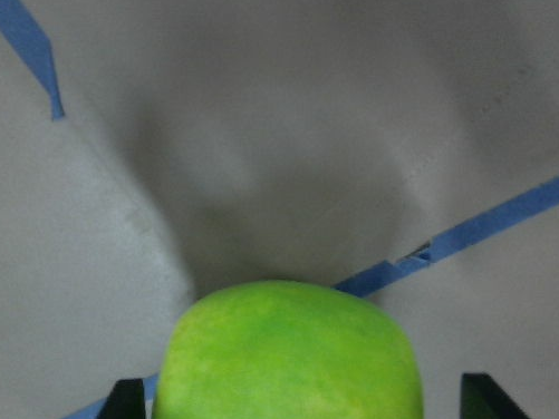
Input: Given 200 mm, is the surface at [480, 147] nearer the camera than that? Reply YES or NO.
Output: YES
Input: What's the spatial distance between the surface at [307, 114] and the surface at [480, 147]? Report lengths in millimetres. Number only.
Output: 53
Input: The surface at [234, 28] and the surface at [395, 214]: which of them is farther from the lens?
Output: surface at [395, 214]
